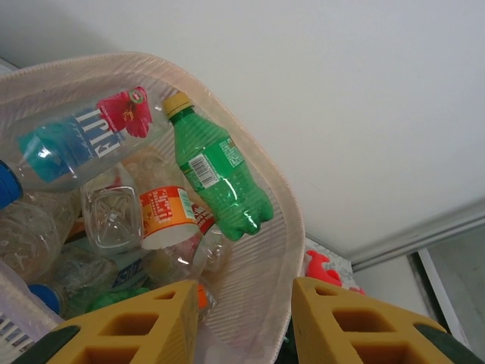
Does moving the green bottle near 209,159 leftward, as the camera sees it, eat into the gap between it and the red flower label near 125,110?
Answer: Yes
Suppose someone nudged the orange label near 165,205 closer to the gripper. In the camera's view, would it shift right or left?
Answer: Right
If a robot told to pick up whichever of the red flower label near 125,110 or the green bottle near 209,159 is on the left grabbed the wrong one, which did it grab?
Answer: The green bottle
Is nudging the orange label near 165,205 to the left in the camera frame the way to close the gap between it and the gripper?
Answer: No
